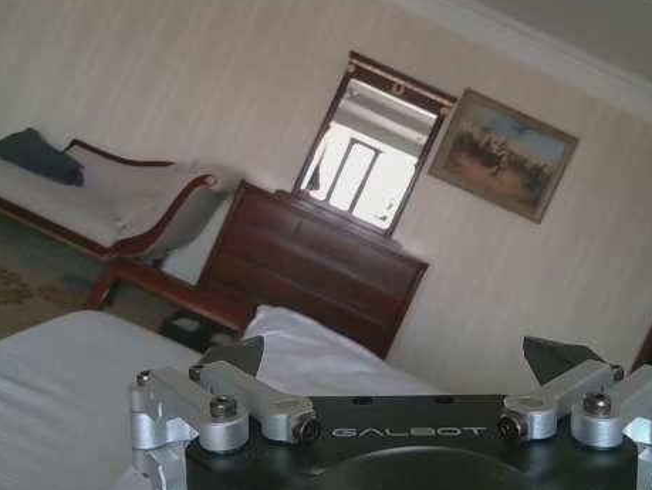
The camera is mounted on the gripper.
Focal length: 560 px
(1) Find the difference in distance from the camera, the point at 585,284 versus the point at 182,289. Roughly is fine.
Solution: 1.8 meters
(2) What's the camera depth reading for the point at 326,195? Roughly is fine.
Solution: 3.6 meters
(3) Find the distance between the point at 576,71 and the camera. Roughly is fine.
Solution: 3.4 meters
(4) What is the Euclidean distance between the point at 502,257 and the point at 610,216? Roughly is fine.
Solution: 0.7 meters
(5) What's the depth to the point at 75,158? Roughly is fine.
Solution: 3.6 meters
